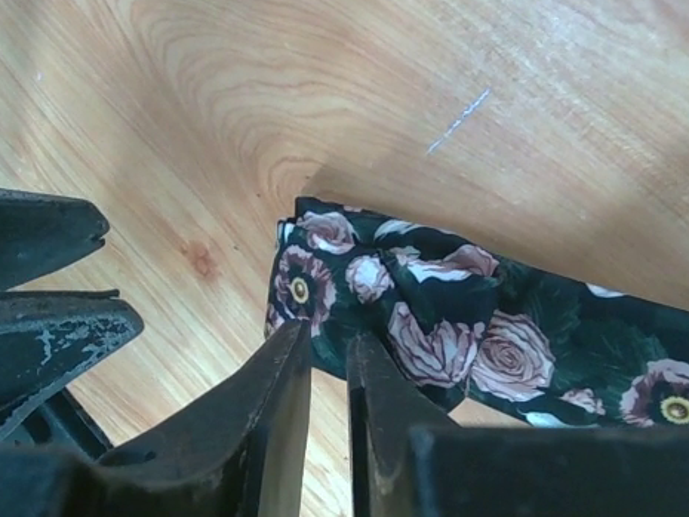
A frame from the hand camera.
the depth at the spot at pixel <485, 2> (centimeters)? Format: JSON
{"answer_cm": 14.6}
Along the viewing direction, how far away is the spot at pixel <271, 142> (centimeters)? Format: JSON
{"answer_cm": 19.0}
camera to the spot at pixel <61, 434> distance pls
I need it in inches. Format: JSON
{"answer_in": 11.9}
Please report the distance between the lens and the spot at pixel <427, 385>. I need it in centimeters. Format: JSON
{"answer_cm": 15.9}
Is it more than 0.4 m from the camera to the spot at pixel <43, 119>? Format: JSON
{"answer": false}
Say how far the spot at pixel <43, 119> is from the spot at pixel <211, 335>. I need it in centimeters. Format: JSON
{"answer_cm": 10.5}
